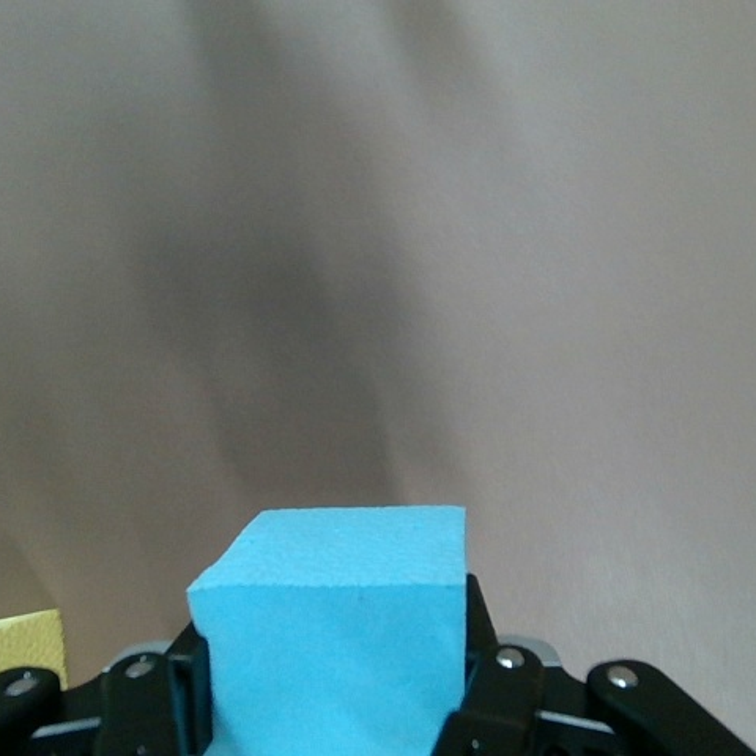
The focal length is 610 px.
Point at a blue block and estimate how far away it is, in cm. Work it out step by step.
Position in the image: (331, 610)
Endpoints: (199, 630), (463, 630)
Apparent size = 463 - 199 = 264 px
Actual size ≈ 5.1 cm
Distance = focal length × actual size / apparent size = 610 × 5.1 / 264 = 11.8 cm
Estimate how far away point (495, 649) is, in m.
0.12
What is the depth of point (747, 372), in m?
0.27
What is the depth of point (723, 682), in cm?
24.8
